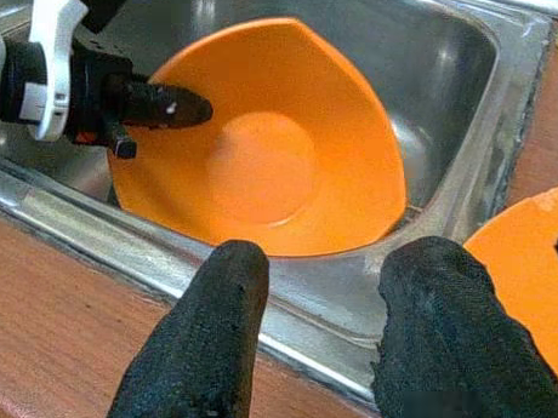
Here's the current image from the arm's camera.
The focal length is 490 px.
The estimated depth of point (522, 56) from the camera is 38.6 cm.
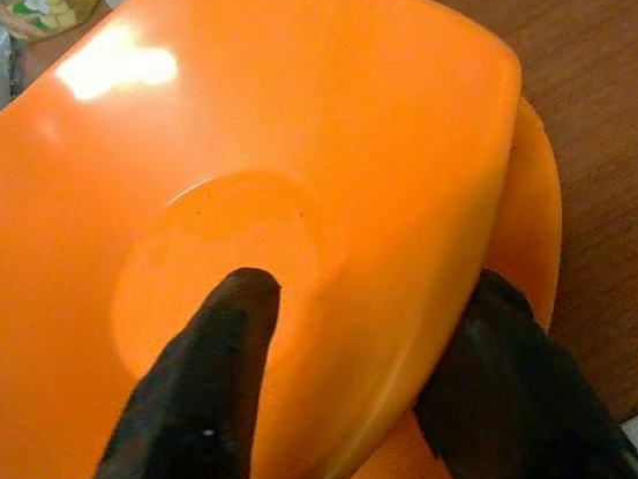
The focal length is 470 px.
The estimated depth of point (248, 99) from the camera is 17.1 cm.
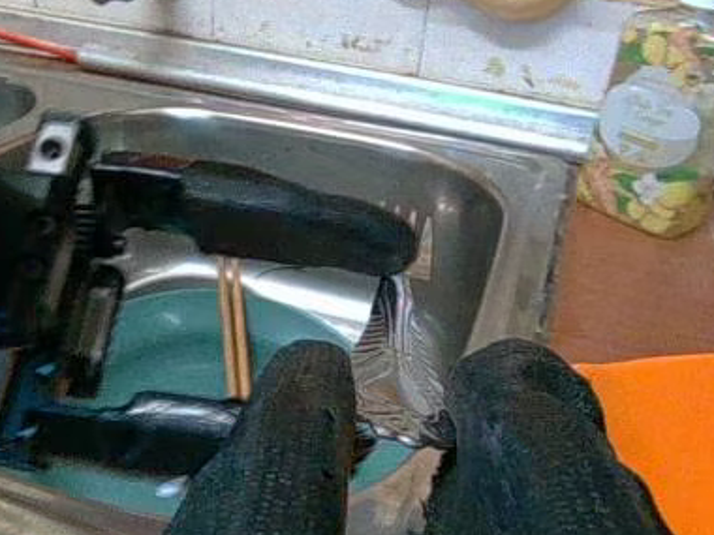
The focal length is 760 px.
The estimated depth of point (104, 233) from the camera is 20.1 cm.
